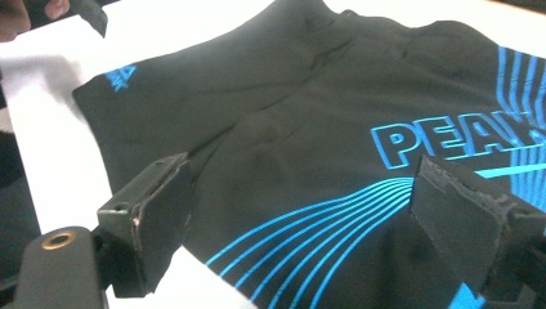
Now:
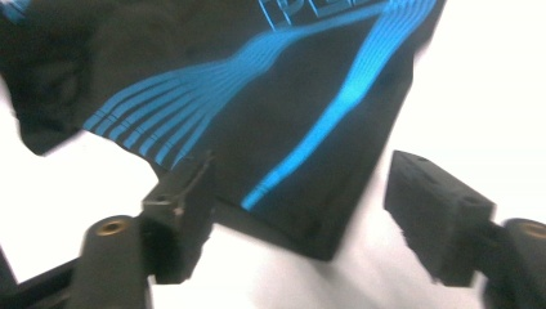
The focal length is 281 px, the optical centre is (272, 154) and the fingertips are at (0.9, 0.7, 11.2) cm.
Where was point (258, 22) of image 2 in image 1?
[372, 160]
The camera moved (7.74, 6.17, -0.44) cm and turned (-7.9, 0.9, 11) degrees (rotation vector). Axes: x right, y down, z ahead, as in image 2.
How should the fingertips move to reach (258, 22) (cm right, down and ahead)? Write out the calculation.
In image 1: (372, 160)
Lens distortion: small
Corrected for the turn = (372, 160) rotated by (7.9, -0.9, -11) degrees = (364, 102)
Parallax in x = 364 − 258 = 106 px
Pixels from centre = 364 − 272 = 92 px
Depth = (focal length × move right − pixels from centre × move ahead) / parallax = (281 × 7.74 − 92 × (-0.44)) / 106 = (2174.94 − (-40.48)) / 106 = 2215.42 / 106 = 20.9 cm
Right of the camera = (x − centre x) × depth / focal length = (258 − 272) × 20.9 / 281 = -1.0 cm
Down from the camera = (y − centre y) × depth / focal length = (22 − 154) × 20.9 / 281 = -9.8 cm
From the fingertips = (right, down, depth) − fingertips = (-1.0, -9.8, 20.9) − (0.9, 0.7, 11.2) = (-1.9, -10.5, 9.7) cm
If I closed now, would that point be between the fingertips? no
